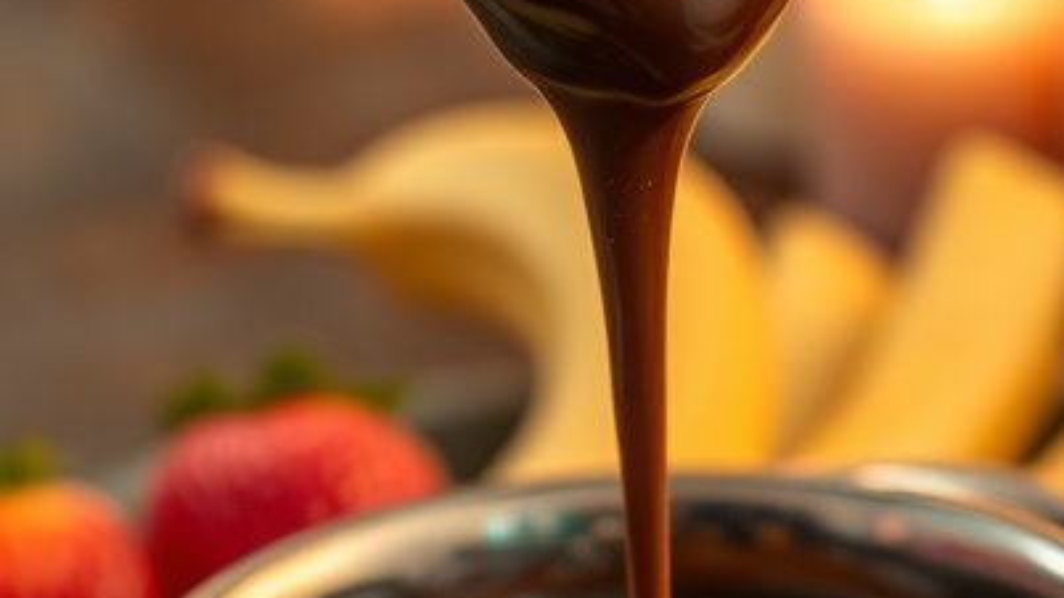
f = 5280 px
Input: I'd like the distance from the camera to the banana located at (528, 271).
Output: around 82.0 cm
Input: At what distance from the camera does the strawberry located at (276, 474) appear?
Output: around 72.3 cm
